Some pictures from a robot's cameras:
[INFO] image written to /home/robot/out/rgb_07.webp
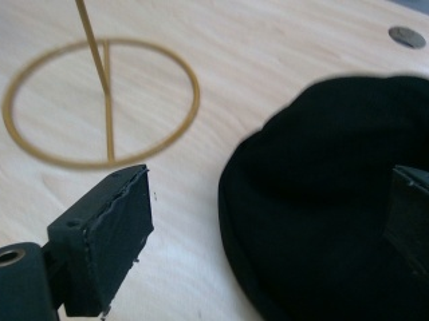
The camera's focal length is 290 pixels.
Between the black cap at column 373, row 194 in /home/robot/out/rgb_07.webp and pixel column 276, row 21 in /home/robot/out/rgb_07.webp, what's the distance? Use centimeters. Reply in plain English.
That's roughly 28.6cm.
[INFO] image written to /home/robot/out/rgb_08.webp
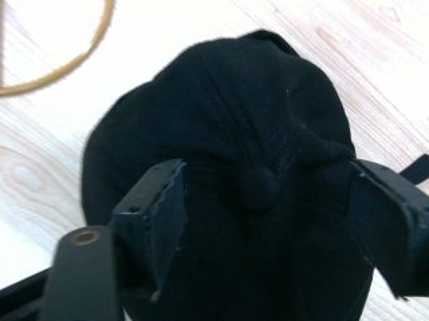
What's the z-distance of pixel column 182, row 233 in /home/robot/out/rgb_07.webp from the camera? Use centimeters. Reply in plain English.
Pixel column 182, row 233 in /home/robot/out/rgb_07.webp sits about 19.8cm away.
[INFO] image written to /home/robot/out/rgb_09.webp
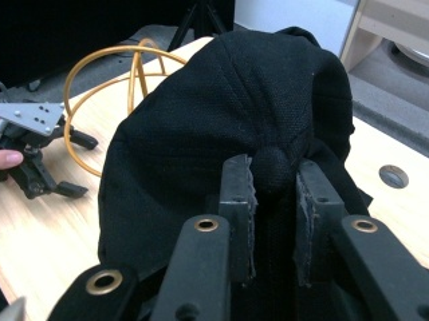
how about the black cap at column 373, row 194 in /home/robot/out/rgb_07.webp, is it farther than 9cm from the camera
yes
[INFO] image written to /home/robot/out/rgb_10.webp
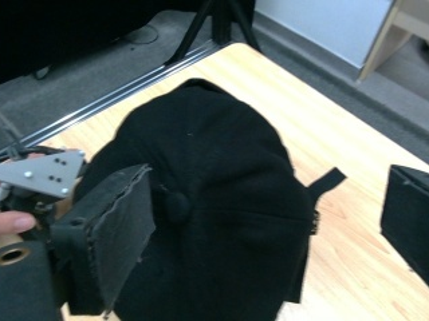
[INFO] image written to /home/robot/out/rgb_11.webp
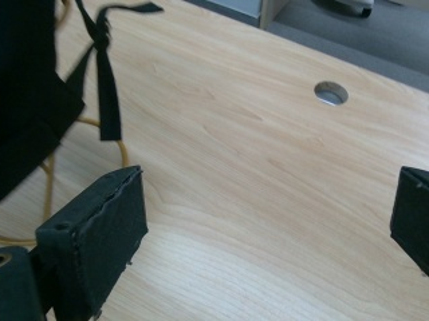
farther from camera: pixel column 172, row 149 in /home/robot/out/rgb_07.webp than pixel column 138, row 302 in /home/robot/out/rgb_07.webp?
yes
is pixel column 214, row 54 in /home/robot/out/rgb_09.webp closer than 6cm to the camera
no
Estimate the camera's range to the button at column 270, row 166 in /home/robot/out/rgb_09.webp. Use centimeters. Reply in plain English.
9.4cm, roughly.
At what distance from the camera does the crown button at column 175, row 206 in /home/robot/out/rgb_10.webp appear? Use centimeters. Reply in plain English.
Maybe 14.7cm.
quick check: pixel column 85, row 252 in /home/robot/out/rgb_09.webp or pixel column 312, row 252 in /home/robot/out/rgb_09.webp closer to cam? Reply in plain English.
That would be pixel column 312, row 252 in /home/robot/out/rgb_09.webp.
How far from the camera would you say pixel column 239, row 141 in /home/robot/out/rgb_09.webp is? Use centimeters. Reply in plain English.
About 10.5cm from the camera.
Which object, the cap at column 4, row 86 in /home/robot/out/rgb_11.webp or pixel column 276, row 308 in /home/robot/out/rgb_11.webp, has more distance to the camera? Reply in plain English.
Pixel column 276, row 308 in /home/robot/out/rgb_11.webp is further.
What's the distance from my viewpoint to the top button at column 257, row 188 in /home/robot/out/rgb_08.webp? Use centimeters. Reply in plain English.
9.6cm, roughly.
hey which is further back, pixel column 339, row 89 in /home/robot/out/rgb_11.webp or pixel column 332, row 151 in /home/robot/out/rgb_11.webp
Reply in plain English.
My answer is pixel column 339, row 89 in /home/robot/out/rgb_11.webp.
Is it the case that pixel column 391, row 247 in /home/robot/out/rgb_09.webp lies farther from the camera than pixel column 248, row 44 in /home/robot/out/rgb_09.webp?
no
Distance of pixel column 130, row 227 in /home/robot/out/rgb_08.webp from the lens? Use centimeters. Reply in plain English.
It's roughly 6.8cm from the lens.
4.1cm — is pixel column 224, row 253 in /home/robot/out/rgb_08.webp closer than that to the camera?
no
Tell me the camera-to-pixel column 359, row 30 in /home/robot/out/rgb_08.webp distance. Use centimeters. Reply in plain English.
The depth is 23.0cm.
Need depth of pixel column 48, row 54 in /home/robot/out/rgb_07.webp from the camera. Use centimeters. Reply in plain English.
It's 29.7cm away.
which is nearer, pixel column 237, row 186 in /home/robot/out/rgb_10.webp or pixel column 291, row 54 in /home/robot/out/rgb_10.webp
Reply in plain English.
Pixel column 237, row 186 in /home/robot/out/rgb_10.webp sits closer.
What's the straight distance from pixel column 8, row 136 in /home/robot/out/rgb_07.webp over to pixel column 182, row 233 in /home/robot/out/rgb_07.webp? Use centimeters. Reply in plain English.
It's about 15.7cm.
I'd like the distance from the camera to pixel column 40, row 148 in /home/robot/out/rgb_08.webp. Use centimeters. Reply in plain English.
Looks like 21.0cm.
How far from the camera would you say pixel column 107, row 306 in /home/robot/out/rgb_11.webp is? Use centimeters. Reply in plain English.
Estimated at 25.3cm.
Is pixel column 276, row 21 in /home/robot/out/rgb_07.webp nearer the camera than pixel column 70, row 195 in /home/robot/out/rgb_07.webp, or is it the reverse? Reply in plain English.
Pixel column 70, row 195 in /home/robot/out/rgb_07.webp, by the look of it.
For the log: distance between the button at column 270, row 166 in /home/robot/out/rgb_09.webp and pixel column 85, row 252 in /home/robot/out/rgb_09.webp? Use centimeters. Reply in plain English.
Roughly 38.1cm.
